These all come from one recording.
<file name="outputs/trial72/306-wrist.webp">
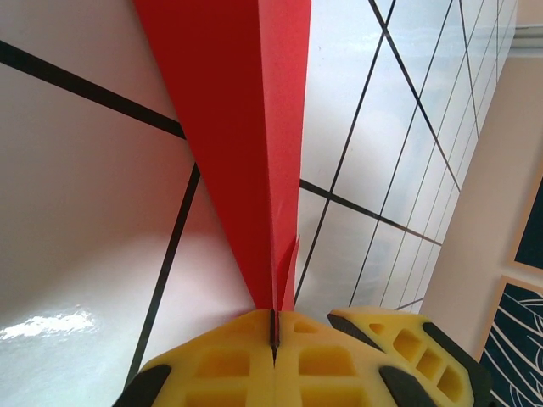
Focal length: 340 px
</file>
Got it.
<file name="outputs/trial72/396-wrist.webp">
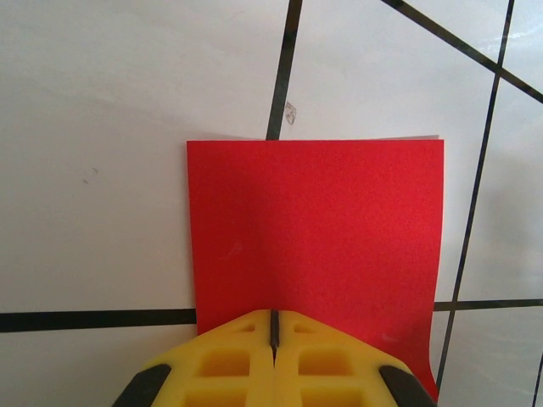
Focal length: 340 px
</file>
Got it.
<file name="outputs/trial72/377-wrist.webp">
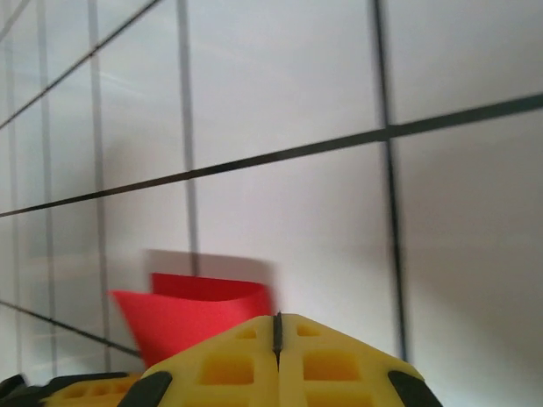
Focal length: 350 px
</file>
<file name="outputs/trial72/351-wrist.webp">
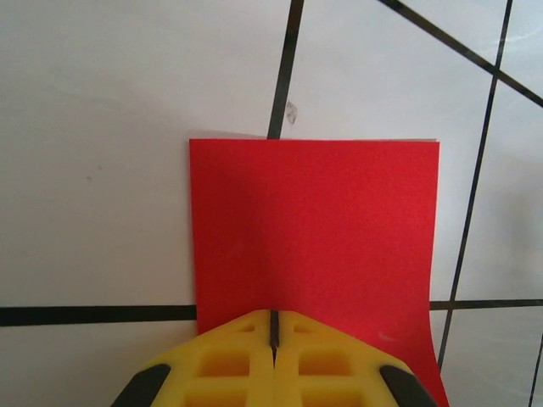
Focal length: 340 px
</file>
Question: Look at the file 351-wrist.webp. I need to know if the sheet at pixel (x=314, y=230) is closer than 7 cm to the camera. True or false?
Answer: False

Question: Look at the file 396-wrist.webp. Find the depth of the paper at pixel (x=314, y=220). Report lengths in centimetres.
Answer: Its depth is about 9.8 cm.

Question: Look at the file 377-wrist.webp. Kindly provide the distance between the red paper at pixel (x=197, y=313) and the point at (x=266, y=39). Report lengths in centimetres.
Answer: approx 12.0 cm

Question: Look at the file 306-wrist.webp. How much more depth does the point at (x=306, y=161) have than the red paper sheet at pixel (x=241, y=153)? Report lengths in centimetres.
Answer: 5.8 cm more distance.

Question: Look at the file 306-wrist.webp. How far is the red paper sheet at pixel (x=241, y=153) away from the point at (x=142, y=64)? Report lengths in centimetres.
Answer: Looks like 3.7 cm.

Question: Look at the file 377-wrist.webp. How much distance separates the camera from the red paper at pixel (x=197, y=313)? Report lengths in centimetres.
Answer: Roughly 15.4 cm from the viewpoint.

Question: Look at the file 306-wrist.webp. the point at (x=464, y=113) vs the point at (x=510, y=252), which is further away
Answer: The point at (x=510, y=252) is the more distant one.

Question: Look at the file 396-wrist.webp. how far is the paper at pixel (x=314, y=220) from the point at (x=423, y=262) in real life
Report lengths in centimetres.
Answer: I'd say 5.5 cm.

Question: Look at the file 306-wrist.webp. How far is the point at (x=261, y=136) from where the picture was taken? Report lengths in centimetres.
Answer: Estimated at 10.4 cm.

